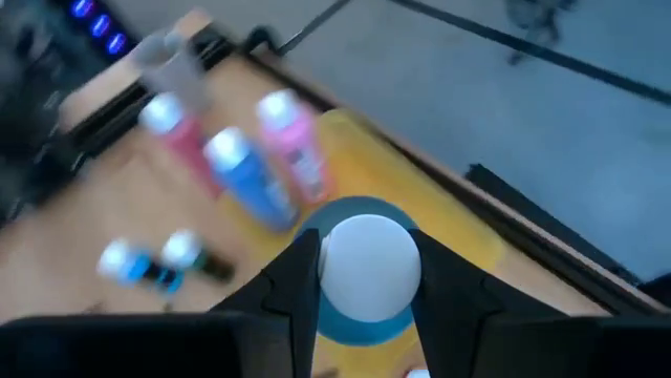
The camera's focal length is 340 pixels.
Query: how wide is the blue small bottle at pixel [243, 172], more than 2 centimetres? True or false?
Result: True
